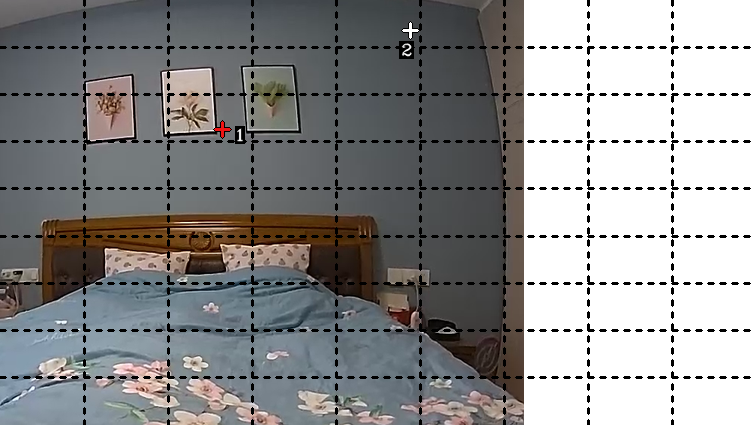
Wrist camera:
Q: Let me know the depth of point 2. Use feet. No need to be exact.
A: 9
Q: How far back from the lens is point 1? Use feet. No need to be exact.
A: 8
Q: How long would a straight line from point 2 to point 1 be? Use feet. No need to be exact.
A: 4
